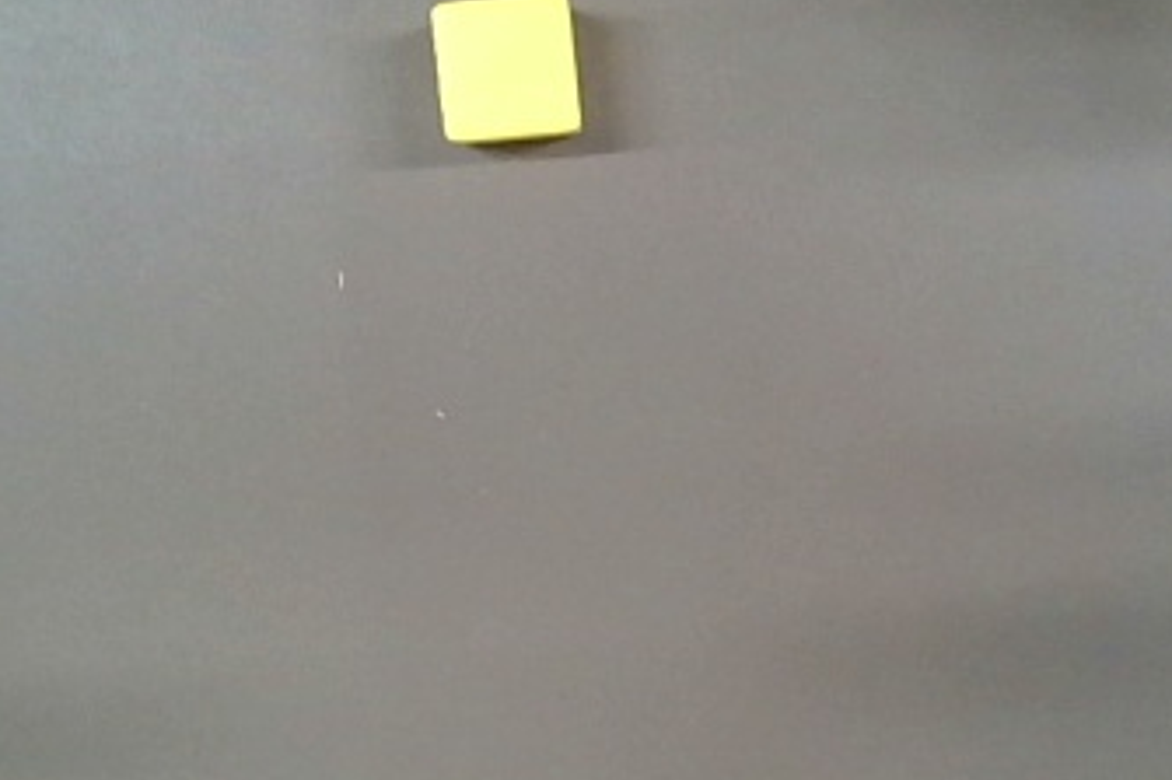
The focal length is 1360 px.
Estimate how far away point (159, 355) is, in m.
0.555
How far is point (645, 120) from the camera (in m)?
0.540
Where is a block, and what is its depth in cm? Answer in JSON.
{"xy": [505, 68], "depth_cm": 49.0}
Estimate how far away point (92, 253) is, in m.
0.548
